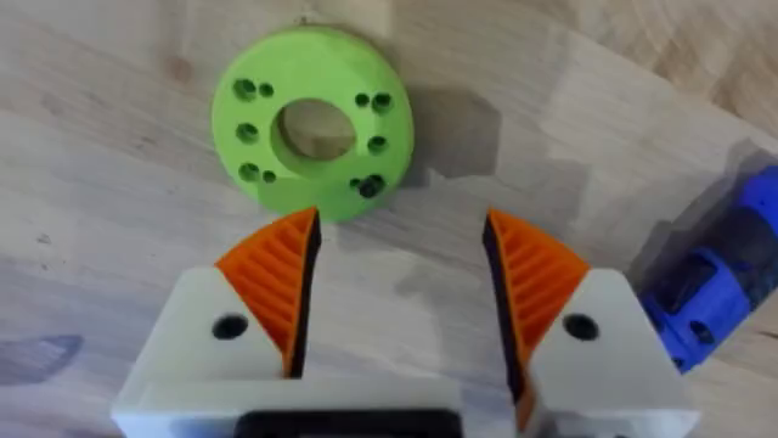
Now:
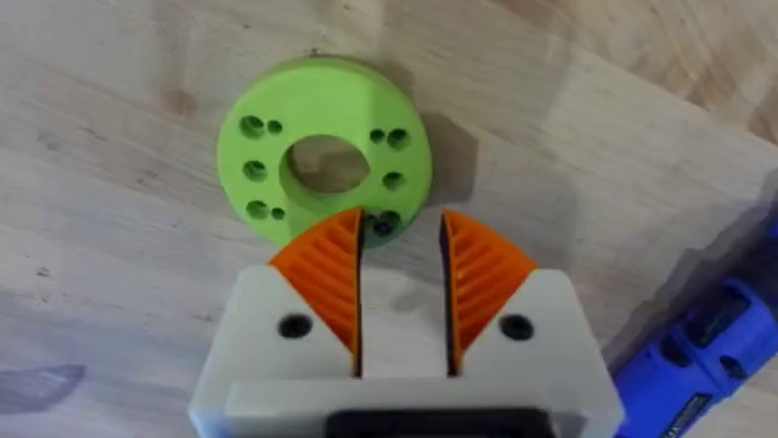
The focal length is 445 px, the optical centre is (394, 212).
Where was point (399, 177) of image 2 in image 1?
[383, 141]
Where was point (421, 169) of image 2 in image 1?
[404, 134]
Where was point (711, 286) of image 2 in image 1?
[683, 256]
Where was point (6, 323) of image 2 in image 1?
[6, 289]
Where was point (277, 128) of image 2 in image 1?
[269, 91]
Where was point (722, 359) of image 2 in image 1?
[692, 324]
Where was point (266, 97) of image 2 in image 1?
[258, 61]
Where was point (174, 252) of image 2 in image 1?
[170, 219]
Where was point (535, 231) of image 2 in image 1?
[514, 201]
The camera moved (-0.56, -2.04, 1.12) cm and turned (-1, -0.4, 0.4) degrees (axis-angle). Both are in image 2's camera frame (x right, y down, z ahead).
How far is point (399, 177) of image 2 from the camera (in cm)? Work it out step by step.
Match in image 1: (383, 141)
Lens distortion: small
With the camera's turn undone = (383, 141) rotated by (1, 0.4, -0.4) degrees = (386, 133)
Parallax in y = 133 − 177 = -44 px
Pixels from centre = 133 − 212 = -79 px
Depth = (focal length × move down − pixels from centre × move ahead) ÷ parallax = (445 × (-2.04) − (-79) × 1.12) ÷ (-44) = (-907.8 − (-88.48)) ÷ (-44) = -819.32 ÷ (-44) = 18.6 cm
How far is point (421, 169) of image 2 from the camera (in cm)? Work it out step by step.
Match in image 1: (404, 134)
Lens distortion: small
With the camera's turn undone = (404, 134) rotated by (1, 0.4, -0.4) degrees = (407, 126)
Parallax in y = 126 − 169 = -43 px
Pixels from centre = 126 − 212 = -86 px
Depth = (focal length × move down − pixels from centre × move ahead) ÷ parallax = (445 × (-2.04) − (-86) × 1.12) ÷ (-43) = (-907.8 − (-96.32)) ÷ (-43) = -811.48 ÷ (-43) = 18.9 cm
